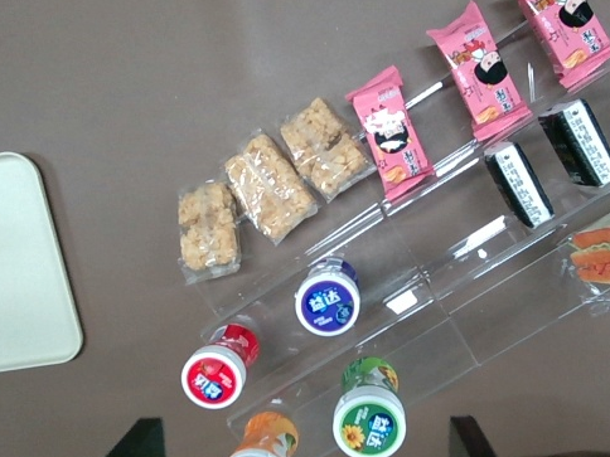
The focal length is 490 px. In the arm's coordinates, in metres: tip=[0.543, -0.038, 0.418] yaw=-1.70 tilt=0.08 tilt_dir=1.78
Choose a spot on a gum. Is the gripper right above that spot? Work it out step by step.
Gum: pixel (371, 412)
Where the gripper would land: (364, 244)
Gap right in the image: about 0.013 m
Gap up in the image: about -0.096 m
Image right, in the arm's axes = (cos(yaw), sin(yaw)) = (cos(-1.70), sin(-1.70)) = (-0.129, -0.992)
Image up, in the arm's axes = (-sin(yaw), cos(yaw)) = (0.992, -0.129)
Move = gap right * image right + gap up * image up = 0.013 * (-0.129, -0.992) + (-0.096) * (0.992, -0.129) = (-0.097, -0.001) m
Goal = tip + move = (0.543, -0.038) + (-0.097, -0.001) = (0.446, -0.039) m
Distance to move = sqrt((-0.097)^2 + (-0.001)^2) = 0.097 m
Lined up (within 0.02 m)? 0.097 >= 0.02, so no
